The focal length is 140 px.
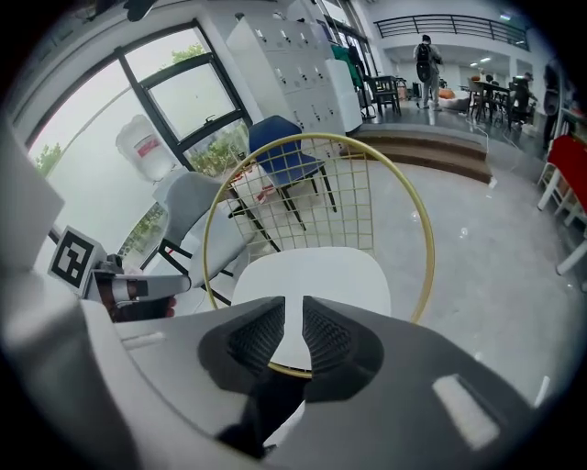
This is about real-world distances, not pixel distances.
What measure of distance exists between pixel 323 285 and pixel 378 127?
7.834 ft

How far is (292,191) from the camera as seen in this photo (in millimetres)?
1599

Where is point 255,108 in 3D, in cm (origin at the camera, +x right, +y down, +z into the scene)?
(-42.2, -135.0, 121.3)

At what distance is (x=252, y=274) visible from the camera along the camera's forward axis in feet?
1.332

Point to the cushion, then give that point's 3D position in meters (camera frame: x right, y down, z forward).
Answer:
[316,280], at (0.059, 0.126, 0.335)

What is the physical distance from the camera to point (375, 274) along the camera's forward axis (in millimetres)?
270

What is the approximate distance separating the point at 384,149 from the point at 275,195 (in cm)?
141.4

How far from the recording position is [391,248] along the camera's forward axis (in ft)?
2.387

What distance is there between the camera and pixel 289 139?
0.909 ft

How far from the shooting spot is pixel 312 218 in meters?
1.162

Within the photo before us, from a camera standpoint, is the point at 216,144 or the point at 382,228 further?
the point at 216,144

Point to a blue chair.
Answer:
[283,147]

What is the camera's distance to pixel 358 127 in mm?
1739

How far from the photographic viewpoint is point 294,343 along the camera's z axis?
0.248 m

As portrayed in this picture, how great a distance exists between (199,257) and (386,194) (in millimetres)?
1407

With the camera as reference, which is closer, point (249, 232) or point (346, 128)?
point (249, 232)

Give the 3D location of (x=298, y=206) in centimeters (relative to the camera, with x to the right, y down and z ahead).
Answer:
(5.0, -24.3, 136.1)

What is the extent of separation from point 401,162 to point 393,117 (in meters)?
1.293
